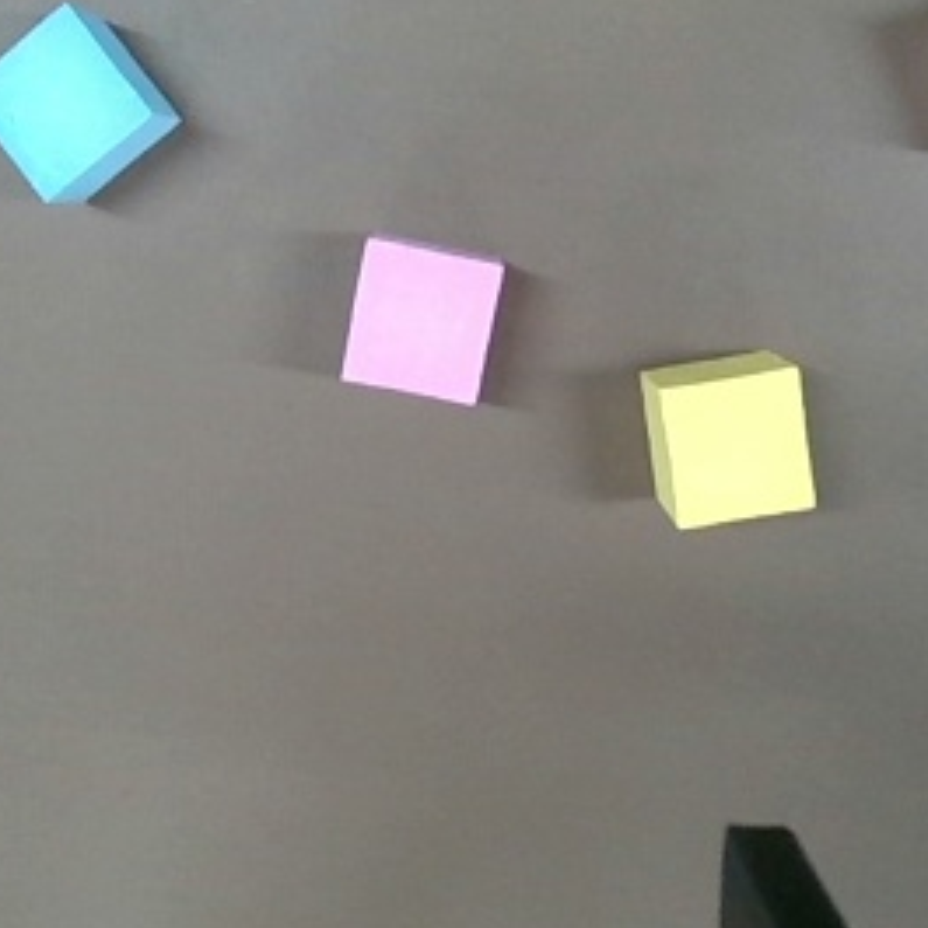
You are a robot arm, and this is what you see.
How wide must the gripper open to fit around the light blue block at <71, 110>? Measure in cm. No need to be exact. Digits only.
7

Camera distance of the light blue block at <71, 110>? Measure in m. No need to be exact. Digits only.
0.57

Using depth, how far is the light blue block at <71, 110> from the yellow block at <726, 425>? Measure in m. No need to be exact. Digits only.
0.31

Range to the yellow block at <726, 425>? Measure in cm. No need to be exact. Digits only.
58

